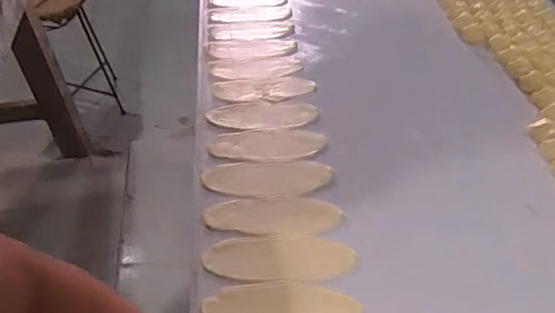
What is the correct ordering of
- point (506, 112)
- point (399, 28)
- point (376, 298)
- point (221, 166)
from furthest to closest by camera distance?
1. point (399, 28)
2. point (506, 112)
3. point (221, 166)
4. point (376, 298)

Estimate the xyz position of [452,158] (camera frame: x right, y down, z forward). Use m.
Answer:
(0.291, 0.005, 0.889)

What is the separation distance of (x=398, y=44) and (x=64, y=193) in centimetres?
145.3

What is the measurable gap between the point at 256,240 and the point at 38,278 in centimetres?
37.0

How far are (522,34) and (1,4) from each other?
1296mm

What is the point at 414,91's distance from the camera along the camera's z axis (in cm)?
100.9

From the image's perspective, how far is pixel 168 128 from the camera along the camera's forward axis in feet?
7.26

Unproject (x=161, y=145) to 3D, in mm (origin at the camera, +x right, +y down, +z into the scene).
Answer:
(-477, -45, 2113)

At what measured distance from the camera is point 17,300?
39.3cm

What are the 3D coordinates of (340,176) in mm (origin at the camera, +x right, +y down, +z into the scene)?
(103, 34, 869)

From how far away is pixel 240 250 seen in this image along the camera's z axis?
2.364ft

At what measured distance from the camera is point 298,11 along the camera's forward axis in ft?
4.10

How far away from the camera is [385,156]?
0.91 metres

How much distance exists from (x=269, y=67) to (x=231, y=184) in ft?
1.08

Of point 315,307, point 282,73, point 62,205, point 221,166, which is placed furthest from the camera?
point 62,205

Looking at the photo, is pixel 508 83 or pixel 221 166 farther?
pixel 508 83

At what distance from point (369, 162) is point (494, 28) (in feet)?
1.47

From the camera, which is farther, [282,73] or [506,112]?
[282,73]

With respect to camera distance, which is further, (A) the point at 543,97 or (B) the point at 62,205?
(B) the point at 62,205

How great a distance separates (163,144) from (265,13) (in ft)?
3.39

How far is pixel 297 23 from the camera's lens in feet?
3.95

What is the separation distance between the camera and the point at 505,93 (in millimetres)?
983

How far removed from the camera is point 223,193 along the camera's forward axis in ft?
2.64
